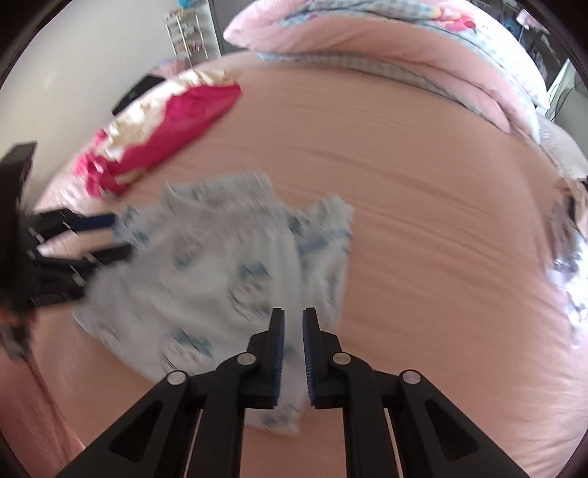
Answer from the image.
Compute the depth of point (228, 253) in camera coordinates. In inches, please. Roughly 6.0 in from the viewpoint.
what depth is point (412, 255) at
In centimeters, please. Close to 17.5 cm.
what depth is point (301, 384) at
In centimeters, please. It's 11.9 cm away.
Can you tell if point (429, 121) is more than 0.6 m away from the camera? Nope.
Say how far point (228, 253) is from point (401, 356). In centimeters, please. Around 14.1 cm.
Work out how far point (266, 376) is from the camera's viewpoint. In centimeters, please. Roughly 7.0 cm.
